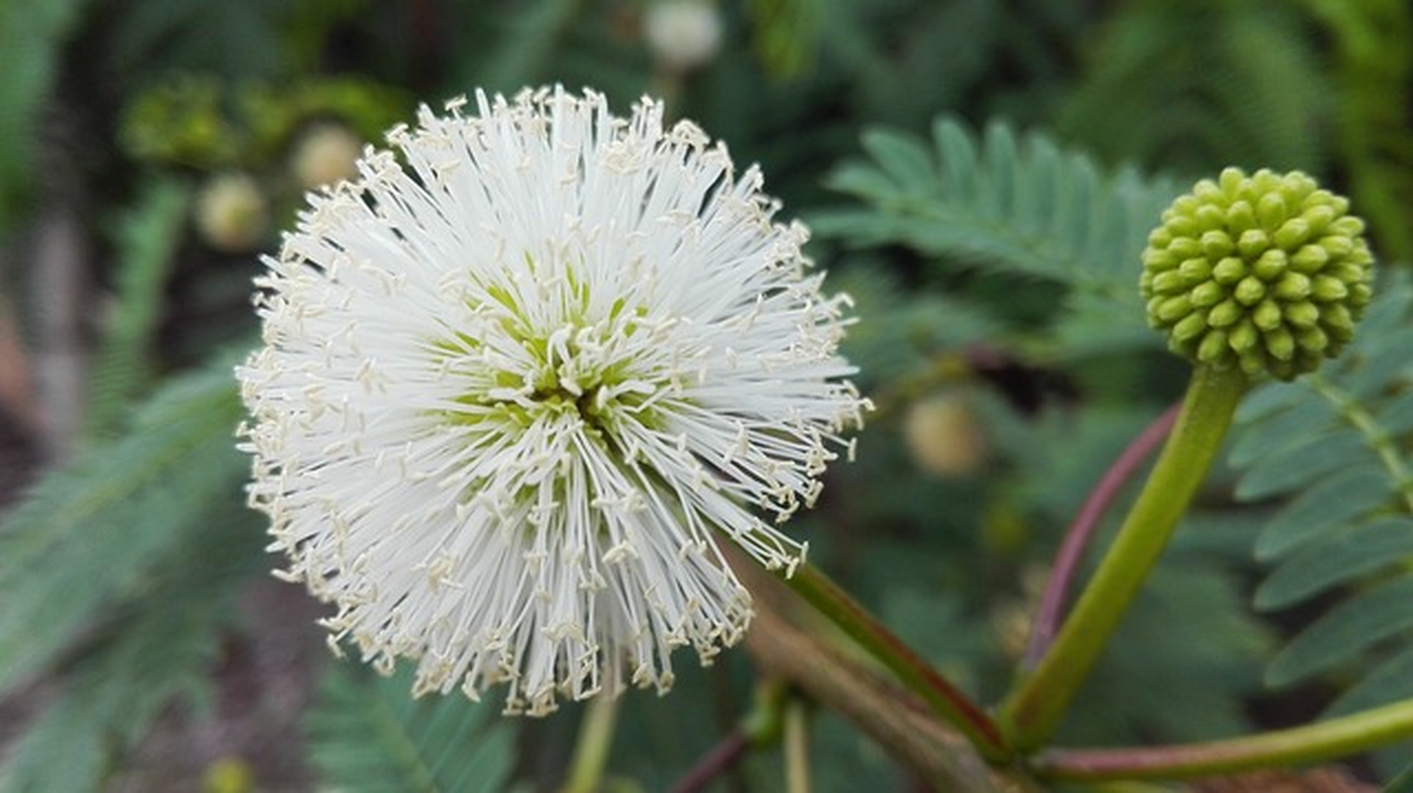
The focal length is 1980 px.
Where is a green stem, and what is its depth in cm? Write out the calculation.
Position in the image: (1129, 555)
Endpoints: (1018, 745), (1235, 369)
Span in pixels = √((1235 − 1018)² + (745 − 369)²) = 434 px
True span ≈ 1.6 cm
Distance = focal length × true span / span in pixels = 1980 × 1.6 / 434 = 7.3 cm
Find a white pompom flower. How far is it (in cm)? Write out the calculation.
Position in the image: (539, 398)
Endpoints: (376, 663), (698, 133)
Span in pixels = √((698 − 376)² + (663 − 133)²) = 620 px
True span ≈ 2.3 cm
Distance = focal length × true span / span in pixels = 1980 × 2.3 / 620 = 7.3 cm
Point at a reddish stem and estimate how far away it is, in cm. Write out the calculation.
Position in the image: (1089, 531)
Endpoints: (1025, 663), (1177, 403)
Span in pixels = √((1177 − 1025)² + (663 − 403)²) = 301 px
True span ≈ 1.3 cm
Distance = focal length × true span / span in pixels = 1980 × 1.3 / 301 = 8.6 cm
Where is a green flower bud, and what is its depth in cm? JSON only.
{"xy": [1257, 272], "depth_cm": 7.2}
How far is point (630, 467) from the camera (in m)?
0.074
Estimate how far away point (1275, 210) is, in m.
0.072
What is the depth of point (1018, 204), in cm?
9.9
